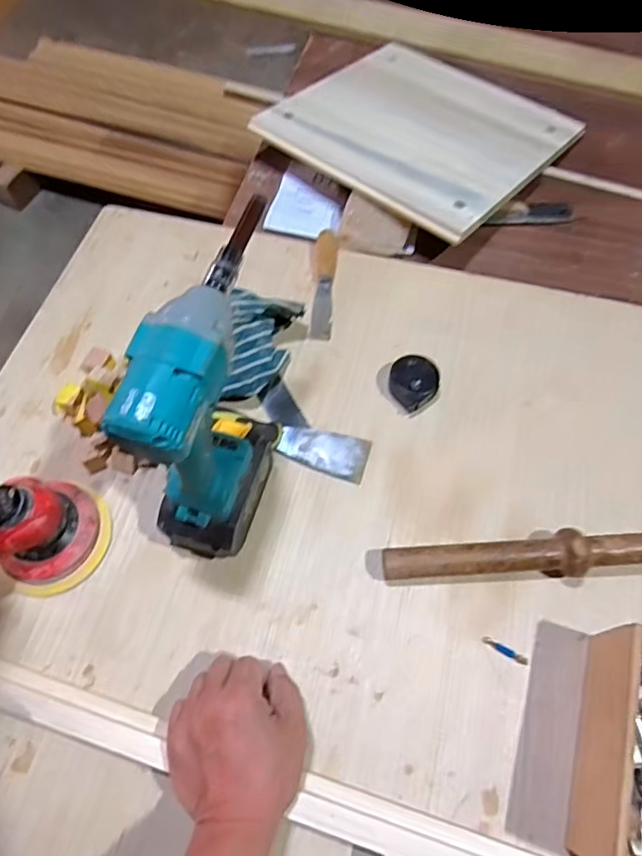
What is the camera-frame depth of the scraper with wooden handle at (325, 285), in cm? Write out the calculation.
Edge pixels: (327, 230), (317, 340)
Actual size across the line of sight ≈ 14.2 cm
Size in pixels = √((327 − 317)² + (340 − 230)²) = 110 px
Focal length ≈ 540 px
Depth = focal length × actual size / size in pixels = 540 × 14.2 / 110 = 69.7 cm
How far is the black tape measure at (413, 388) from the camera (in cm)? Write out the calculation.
Edge pixels: (413, 354), (413, 414)
Actual size across the line of sight ≈ 6.9 cm
Size in pixels = 414 − 354 = 60 px
Depth = focal length × actual size / size in pixels = 540 × 6.9 / 60 = 62.1 cm
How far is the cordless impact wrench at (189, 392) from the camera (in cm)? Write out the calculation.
Edge pixels: (221, 247), (235, 554)
Actual size across the line of sight ≈ 26.8 cm
Size in pixels = √((235 − 221)² + (554 − 247)²) = 307 px
Depth = focal length × actual size / size in pixels = 540 × 26.8 / 307 = 47.1 cm
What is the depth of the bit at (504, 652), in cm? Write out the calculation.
Edge pixels: (482, 638), (528, 664)
Actual size across the line of sight ≈ 4.9 cm
Size in pixels = √((528 − 482)² + (664 − 638)²) = 53 px
Depth = focal length × actual size / size in pixels = 540 × 4.9 / 53 = 49.9 cm
